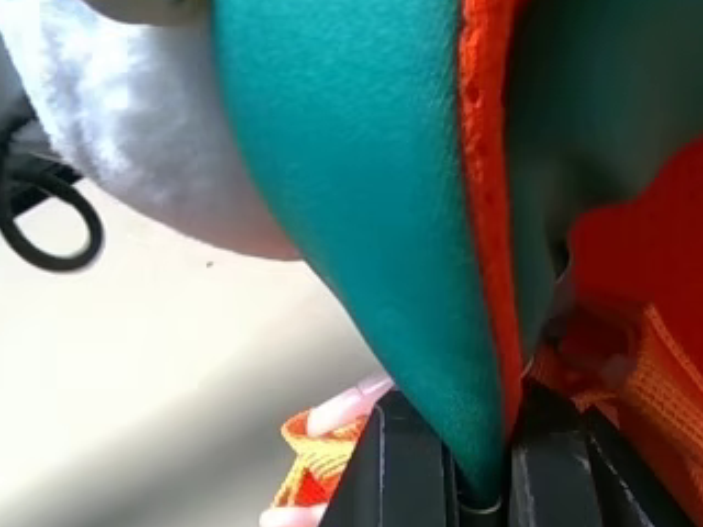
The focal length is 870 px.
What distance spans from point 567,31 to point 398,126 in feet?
0.061

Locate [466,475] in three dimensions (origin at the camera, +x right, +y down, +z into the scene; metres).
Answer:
(0.013, 0.025, 0.099)

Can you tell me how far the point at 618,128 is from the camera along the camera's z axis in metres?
0.094

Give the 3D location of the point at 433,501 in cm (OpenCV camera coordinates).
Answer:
(0.9, 2.5, 9.0)

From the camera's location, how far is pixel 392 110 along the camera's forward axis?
0.273ft

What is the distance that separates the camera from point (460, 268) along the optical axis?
87 mm

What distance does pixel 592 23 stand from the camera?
3.28 inches

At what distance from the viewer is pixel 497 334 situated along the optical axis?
9.3cm

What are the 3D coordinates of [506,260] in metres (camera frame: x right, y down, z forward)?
(0.016, 0.000, 0.089)

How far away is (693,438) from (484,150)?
0.208 ft

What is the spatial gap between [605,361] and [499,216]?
0.043 m

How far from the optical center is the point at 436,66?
8.0 centimetres

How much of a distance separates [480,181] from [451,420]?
0.029 metres

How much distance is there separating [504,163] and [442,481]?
0.114 feet

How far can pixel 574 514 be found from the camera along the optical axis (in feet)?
0.281

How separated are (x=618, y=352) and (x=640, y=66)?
0.044 m

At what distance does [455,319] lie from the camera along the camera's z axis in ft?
0.298

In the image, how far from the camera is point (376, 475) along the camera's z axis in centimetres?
9.5
